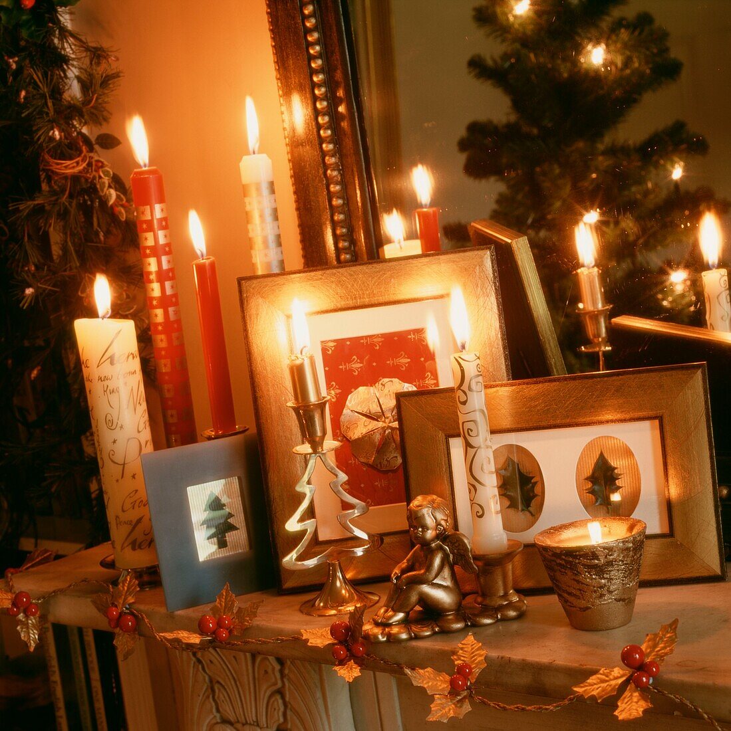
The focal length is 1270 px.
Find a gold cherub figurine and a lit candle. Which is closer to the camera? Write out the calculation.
Gold cherub figurine: at (428, 572), depth ≈ 85.1 cm
Lit candle: at (162, 295), depth ≈ 103.8 cm
Compare the depths: 85.1 < 103.8
Answer: gold cherub figurine
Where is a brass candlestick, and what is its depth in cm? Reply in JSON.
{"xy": [336, 578], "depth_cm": 92.3}
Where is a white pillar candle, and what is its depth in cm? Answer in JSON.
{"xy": [118, 429], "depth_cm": 101.5}
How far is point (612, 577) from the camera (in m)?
0.81
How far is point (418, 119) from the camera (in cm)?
102.7
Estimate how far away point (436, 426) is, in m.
0.91
